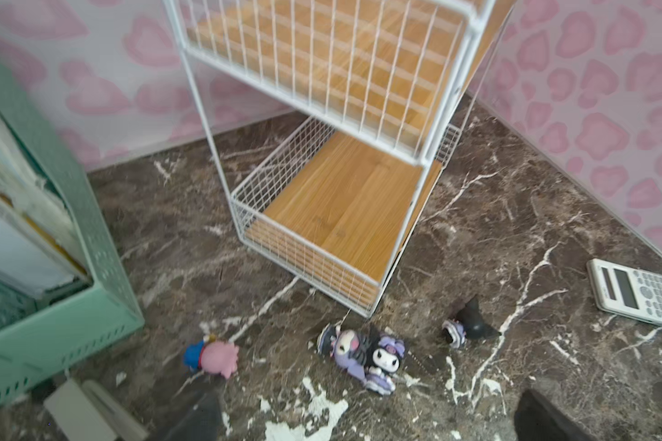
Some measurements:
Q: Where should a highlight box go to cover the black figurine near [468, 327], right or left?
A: Right
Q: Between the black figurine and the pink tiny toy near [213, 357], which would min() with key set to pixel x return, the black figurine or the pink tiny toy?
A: The pink tiny toy
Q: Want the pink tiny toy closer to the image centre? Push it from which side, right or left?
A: Left
